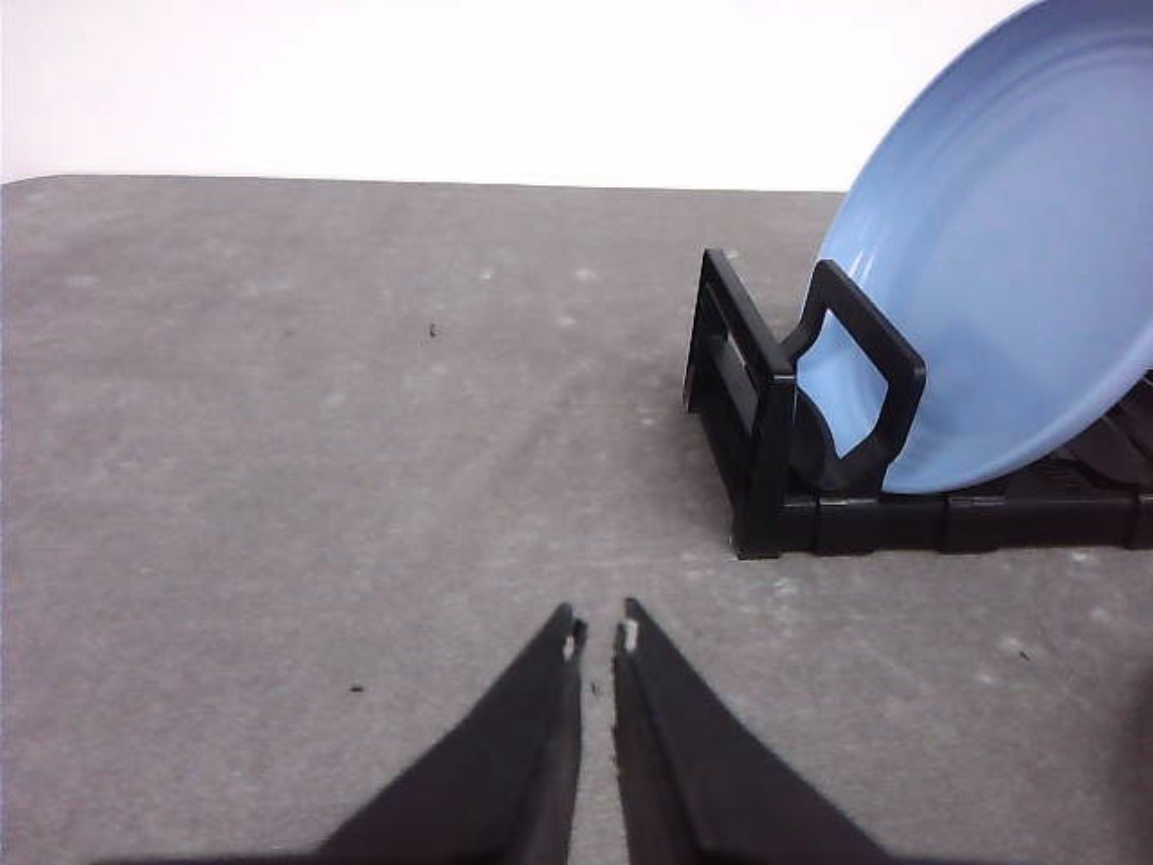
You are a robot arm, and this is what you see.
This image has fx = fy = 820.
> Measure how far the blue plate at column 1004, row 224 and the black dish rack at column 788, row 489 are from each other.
Close to 138 mm.
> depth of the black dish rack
Depth: 314 mm.
